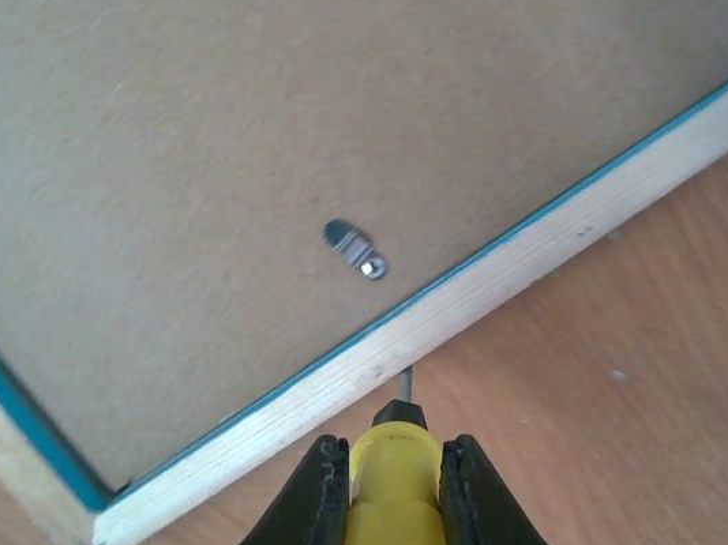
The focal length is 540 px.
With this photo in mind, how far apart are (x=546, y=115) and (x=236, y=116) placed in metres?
0.094

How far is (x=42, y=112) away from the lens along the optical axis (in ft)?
0.530

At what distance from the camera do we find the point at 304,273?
0.557 ft

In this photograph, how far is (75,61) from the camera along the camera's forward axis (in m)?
0.159

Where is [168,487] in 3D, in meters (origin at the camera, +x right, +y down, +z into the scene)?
(-0.065, 0.071, 0.178)

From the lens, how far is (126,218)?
167 millimetres

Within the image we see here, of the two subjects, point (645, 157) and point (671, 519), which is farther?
point (671, 519)

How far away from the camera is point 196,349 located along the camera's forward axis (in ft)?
0.572

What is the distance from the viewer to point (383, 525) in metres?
0.066

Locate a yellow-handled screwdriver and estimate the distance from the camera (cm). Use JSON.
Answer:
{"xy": [391, 496], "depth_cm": 7.1}

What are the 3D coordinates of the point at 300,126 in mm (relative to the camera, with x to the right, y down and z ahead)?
(-19, -44, 162)

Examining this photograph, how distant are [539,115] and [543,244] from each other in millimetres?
40

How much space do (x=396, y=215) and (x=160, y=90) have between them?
0.080 metres

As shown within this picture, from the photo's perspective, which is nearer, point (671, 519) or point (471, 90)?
point (471, 90)

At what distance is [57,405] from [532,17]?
0.640ft

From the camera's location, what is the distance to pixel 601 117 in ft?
0.532

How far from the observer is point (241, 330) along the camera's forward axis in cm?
17.3
